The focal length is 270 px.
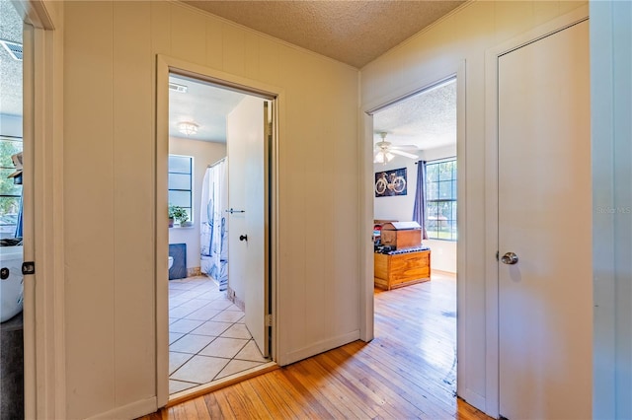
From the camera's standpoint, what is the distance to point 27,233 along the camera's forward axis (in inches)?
46.3

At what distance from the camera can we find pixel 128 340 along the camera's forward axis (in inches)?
59.5

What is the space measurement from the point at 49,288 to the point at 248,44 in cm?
183

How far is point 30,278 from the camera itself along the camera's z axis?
1.18 m

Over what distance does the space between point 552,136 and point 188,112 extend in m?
3.66

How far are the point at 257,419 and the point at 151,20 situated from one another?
2.36 meters

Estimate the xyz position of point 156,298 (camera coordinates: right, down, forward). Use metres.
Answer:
(-0.93, 0.52, 1.58)

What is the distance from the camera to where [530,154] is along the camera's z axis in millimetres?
1399

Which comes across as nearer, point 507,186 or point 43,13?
point 43,13

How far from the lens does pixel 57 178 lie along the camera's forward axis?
1.30 m

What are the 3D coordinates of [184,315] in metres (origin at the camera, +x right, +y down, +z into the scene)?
(-1.45, 1.17, 2.97)

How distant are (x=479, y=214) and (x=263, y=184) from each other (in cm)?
149

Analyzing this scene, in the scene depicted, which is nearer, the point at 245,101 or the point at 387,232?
the point at 245,101

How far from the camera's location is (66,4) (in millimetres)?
1354

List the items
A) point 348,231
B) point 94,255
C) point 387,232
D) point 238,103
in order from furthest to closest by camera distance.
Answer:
point 387,232 → point 238,103 → point 348,231 → point 94,255

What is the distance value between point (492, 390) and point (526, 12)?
2069 mm

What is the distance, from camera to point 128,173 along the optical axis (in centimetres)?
152

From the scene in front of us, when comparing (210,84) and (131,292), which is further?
(210,84)

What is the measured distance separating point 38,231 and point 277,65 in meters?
1.73

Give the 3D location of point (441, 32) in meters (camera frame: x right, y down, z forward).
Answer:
(0.84, -1.19, 1.81)

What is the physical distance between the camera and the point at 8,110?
9.13 feet

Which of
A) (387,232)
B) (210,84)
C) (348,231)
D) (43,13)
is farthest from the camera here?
(387,232)
